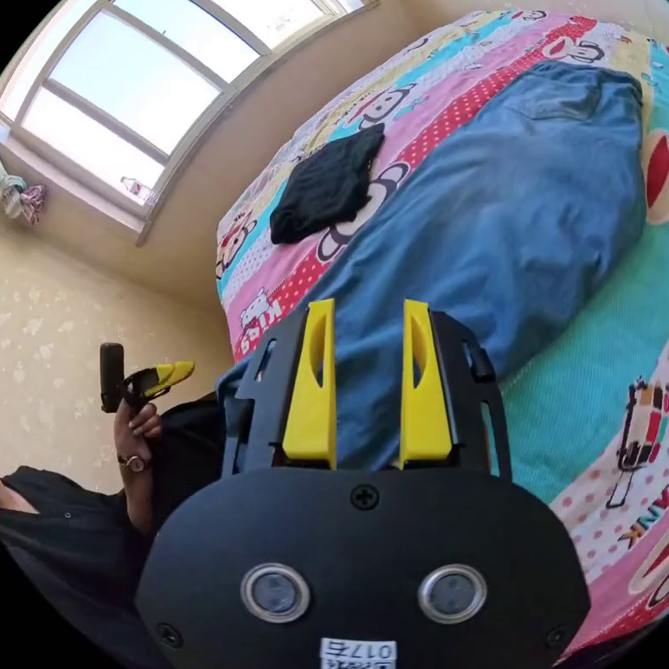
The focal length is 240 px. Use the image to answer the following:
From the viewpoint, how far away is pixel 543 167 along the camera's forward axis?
0.16 m

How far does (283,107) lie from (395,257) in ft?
4.04

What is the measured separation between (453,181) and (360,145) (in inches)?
10.93

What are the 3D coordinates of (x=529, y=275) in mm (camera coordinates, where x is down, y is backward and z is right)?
(-48, -162, 168)

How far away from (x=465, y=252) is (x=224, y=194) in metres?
1.32

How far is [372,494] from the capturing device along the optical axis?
0.05 m

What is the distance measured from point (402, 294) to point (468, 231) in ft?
0.33

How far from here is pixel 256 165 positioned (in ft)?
3.42

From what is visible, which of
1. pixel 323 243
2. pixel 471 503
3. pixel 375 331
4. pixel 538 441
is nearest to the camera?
pixel 471 503

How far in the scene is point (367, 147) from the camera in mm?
382

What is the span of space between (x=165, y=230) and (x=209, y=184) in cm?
35.5

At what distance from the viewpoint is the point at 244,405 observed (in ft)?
0.25

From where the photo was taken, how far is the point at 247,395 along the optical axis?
79 millimetres

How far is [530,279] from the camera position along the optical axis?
16.1cm

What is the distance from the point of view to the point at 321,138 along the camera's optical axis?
0.56 m

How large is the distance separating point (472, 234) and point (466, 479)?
23.9 centimetres

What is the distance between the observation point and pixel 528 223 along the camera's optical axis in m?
0.17

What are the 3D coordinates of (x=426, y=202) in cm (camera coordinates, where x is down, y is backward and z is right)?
(-15.9, -25.1, 10.9)

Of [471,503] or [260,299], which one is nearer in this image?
[471,503]

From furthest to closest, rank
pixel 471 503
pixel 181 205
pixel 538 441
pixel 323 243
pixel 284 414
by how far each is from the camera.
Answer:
1. pixel 181 205
2. pixel 323 243
3. pixel 538 441
4. pixel 284 414
5. pixel 471 503

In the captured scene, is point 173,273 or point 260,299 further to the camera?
point 173,273

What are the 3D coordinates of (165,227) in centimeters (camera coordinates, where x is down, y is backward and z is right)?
(-55.6, -108.4, -95.0)

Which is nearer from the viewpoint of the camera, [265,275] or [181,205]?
[265,275]
